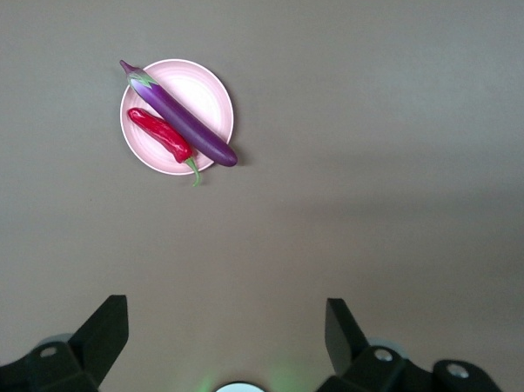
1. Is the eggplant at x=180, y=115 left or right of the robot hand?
left
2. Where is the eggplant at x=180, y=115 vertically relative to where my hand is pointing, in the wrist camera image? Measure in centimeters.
15.2cm up
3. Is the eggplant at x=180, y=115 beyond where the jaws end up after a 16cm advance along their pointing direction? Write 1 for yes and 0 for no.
1
